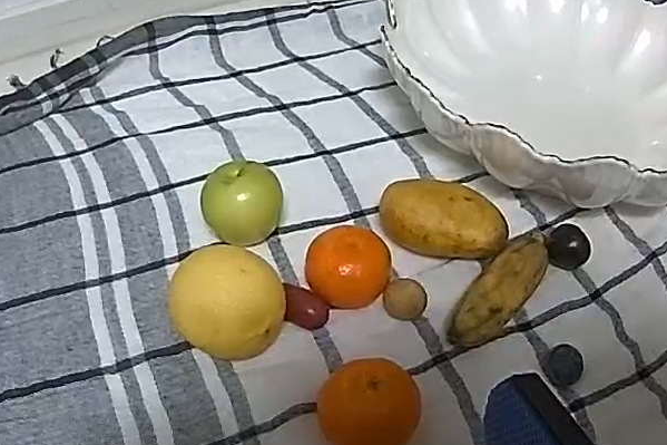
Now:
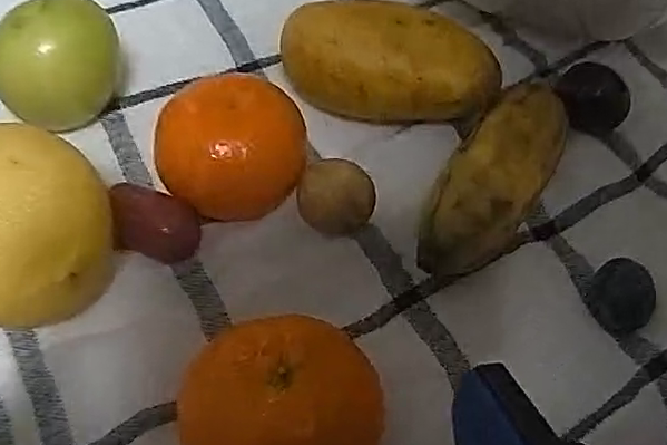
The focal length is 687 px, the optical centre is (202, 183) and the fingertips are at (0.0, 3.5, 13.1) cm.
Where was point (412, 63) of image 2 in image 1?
[456, 225]
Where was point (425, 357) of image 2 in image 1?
[446, 390]
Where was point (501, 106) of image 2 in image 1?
[505, 252]
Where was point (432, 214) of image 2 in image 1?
[455, 314]
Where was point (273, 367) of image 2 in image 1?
[369, 380]
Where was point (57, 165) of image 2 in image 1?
[264, 274]
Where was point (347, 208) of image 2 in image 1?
[411, 307]
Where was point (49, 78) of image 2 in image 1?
[244, 216]
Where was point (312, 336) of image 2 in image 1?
[389, 368]
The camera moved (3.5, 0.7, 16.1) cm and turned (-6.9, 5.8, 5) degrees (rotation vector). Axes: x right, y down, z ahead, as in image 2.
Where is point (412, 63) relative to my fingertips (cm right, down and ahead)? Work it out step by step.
In image 1: (456, 225)
Lens distortion: too large to triangulate
Depth by eye ≈ 20.9 cm
Right of the camera ≈ 6.7 cm
Down from the camera ≈ -3.8 cm
From the fingertips = (right, down, depth) − fingertips = (6.7, -3.8, 20.9) − (0.0, 3.5, 13.1) = (6.7, -7.3, 7.8) cm
Between the fingers? no
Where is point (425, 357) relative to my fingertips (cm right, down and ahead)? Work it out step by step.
In image 1: (446, 390)
Lens distortion: too large to triangulate
Depth by eye ≈ 17.6 cm
Right of the camera ≈ 6.1 cm
Down from the camera ≈ 4.7 cm
From the fingertips = (right, down, depth) − fingertips = (6.1, 4.7, 17.6) − (0.0, 3.5, 13.1) = (6.1, 1.2, 4.5) cm
Between the fingers? no
